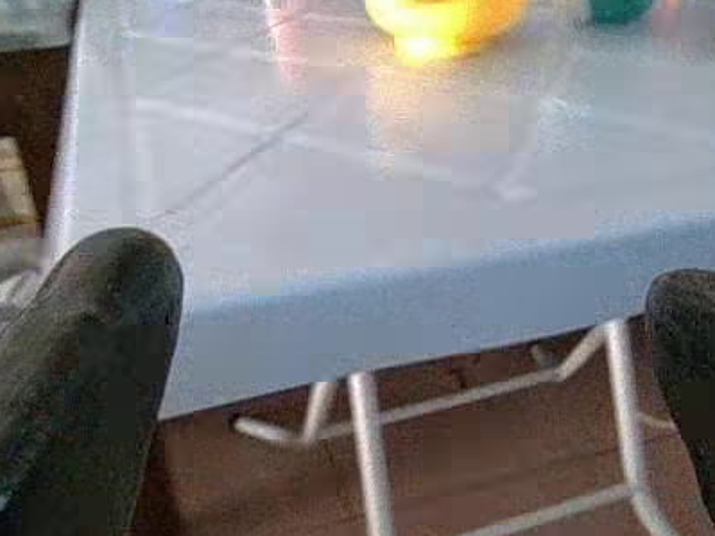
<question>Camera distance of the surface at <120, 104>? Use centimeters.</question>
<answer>37.8</answer>
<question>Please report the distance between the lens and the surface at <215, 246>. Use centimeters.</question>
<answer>24.7</answer>
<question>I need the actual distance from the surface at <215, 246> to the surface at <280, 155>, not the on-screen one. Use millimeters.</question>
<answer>80</answer>
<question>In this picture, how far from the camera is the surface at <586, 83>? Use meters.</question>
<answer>0.395</answer>
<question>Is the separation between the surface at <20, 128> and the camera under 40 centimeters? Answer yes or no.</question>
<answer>No</answer>
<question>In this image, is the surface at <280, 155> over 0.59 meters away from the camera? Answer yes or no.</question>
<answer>No</answer>
